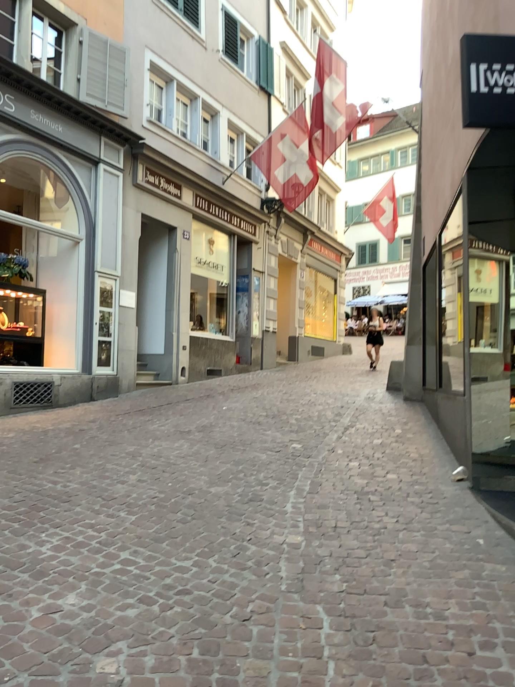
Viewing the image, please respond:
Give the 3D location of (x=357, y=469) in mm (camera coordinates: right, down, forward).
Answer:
(851, 1133, 4844)

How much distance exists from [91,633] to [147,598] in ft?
1.11

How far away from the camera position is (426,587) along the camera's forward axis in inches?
109

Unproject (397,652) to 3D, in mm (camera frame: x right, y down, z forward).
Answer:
(556, 1249, 2258)

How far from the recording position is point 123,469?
4609mm

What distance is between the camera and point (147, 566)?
285 cm

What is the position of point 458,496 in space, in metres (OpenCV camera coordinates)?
(1.46, 1.16, 4.11)

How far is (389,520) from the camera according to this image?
11.9ft

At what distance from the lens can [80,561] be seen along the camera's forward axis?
2.86 metres

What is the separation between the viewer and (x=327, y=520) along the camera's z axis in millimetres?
3662

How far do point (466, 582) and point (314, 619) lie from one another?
33.6 inches

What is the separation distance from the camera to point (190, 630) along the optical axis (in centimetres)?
233

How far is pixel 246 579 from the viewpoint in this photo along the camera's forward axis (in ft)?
9.25

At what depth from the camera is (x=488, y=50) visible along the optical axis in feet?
9.10
